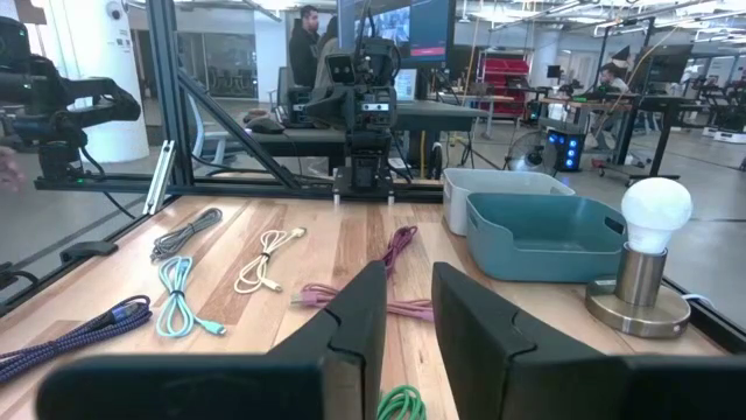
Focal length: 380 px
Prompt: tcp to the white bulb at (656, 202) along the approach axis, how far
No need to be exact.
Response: about 10 inches

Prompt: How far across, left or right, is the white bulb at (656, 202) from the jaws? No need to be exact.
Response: 10 inches to the right

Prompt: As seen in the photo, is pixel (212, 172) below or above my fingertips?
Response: above

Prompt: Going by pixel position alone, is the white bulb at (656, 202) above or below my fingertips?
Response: above

